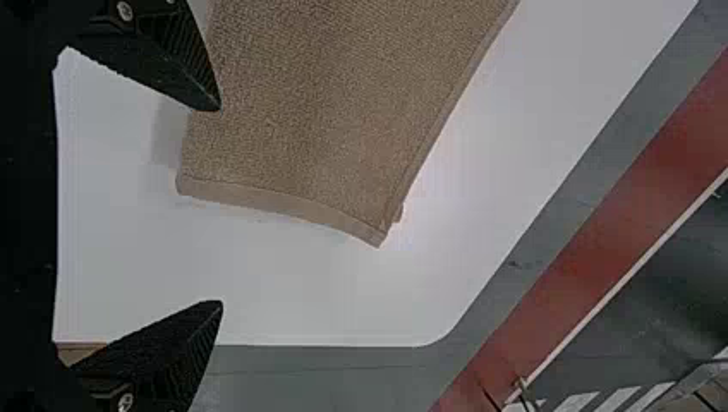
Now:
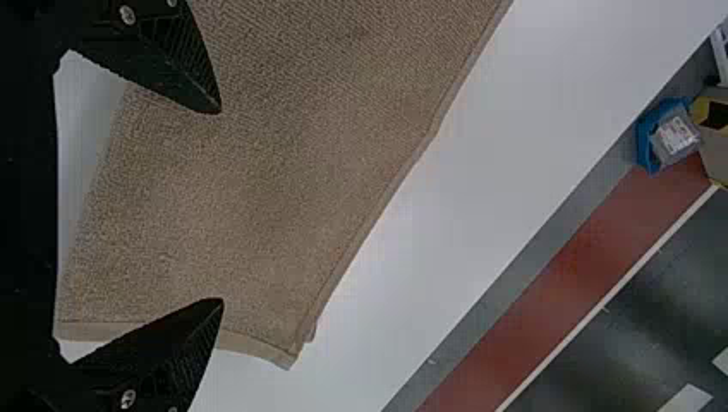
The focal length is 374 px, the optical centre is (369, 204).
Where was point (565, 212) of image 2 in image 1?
[666, 82]
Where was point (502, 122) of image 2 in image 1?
out of view
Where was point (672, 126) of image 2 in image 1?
out of view
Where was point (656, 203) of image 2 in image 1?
out of view
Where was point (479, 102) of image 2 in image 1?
out of view
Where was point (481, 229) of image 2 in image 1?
out of view
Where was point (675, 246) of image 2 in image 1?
out of view
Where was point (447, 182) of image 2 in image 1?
out of view
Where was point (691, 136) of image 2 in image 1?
out of view
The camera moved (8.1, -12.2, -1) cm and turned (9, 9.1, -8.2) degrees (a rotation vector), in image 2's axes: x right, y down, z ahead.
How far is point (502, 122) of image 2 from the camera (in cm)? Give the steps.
In image 1: out of view, so can't triangulate
Depth ≈ 28.3 cm
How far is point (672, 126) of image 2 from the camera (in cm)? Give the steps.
In image 1: out of view, so can't triangulate
Depth ≈ 162.7 cm
